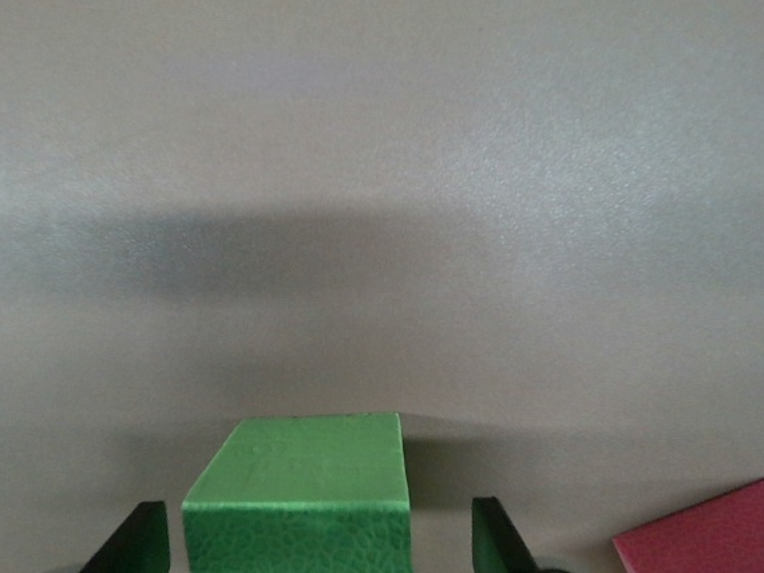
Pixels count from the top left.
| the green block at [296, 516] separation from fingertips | 31 mm |
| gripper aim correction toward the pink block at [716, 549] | right by 126 mm; down by 14 mm |
